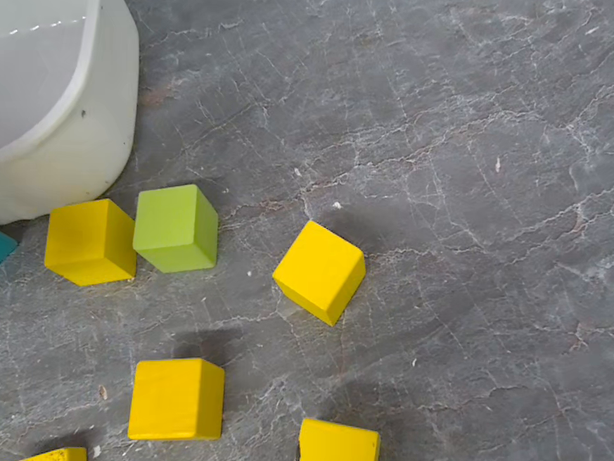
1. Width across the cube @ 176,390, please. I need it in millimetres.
Approximately 37 millimetres.
